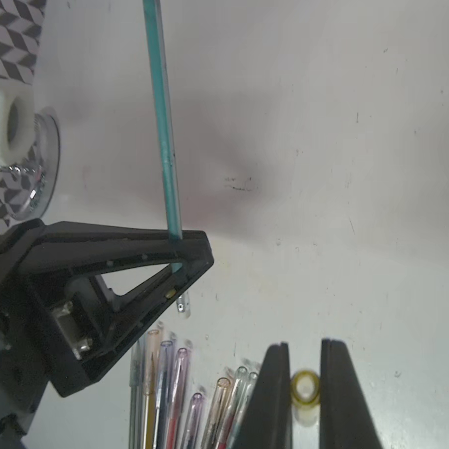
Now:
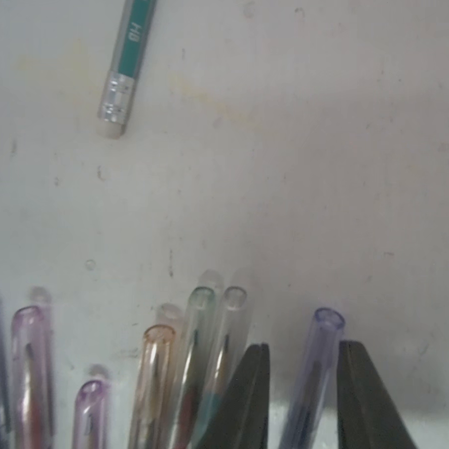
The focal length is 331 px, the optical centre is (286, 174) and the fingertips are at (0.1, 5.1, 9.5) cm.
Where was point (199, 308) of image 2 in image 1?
[239, 377]
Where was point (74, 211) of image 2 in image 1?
[205, 310]
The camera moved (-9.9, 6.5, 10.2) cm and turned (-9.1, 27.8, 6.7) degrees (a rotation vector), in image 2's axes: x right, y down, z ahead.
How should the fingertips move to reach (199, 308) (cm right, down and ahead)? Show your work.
In image 1: (239, 377)
Lens distortion: small
With the camera's turn undone = (239, 377) rotated by (9.1, -27.8, -6.7) degrees = (87, 354)
Disparity in x = 87 - 199 = -112 px
Pixels from centre = 87 - 286 = -199 px
Depth = (focal length × move right - pixels from centre × move ahead) / disparity = (331 × (-9.9) - (-199) × 10.2) / (-112) = (-3276.9 - (-2029.8)) / (-112) = -1247.1 / (-112) = 11.1 cm
Right of the camera ≈ -3.0 cm
Down from the camera ≈ 4.2 cm
Offset = (right, down, depth) - fingertips = (-3.0, 4.2, 11.1) - (0.1, 5.1, 9.5) = (-3.1, -0.9, 1.6) cm
If I closed now, would that point be between the fingertips? no
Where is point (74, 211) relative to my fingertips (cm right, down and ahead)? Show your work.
In image 1: (205, 310)
Lens distortion: small, but non-square pixels can throw off triangulation
Depth by eye ≈ 11.5 cm
Right of the camera = (x - centre x) × depth / focal length = (74 - 286) × 11.5 / 331 = -7.4 cm
Down from the camera = (y - centre y) × depth / focal length = (211 - 174) × 11.5 / 331 = 1.3 cm
Offset = (right, down, depth) - fingertips = (-7.4, 1.3, 11.5) - (0.1, 5.1, 9.5) = (-7.5, -3.8, 2.0) cm
If I closed now, would that point be between the fingertips? no
